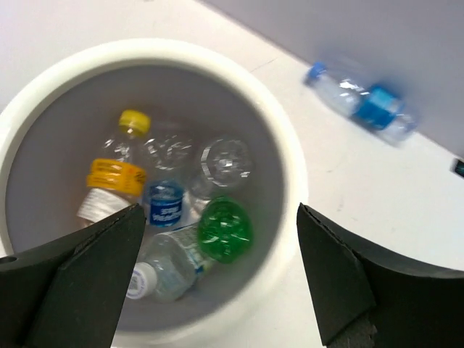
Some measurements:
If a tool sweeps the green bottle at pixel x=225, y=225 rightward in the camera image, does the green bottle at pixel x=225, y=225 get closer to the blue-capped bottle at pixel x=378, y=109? yes
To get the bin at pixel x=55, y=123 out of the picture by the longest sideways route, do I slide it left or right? right
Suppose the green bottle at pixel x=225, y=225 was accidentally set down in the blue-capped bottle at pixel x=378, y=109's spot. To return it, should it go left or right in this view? left
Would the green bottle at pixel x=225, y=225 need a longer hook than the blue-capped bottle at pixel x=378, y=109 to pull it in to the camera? no
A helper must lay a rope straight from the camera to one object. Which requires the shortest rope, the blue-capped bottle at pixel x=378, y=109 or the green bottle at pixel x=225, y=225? the green bottle
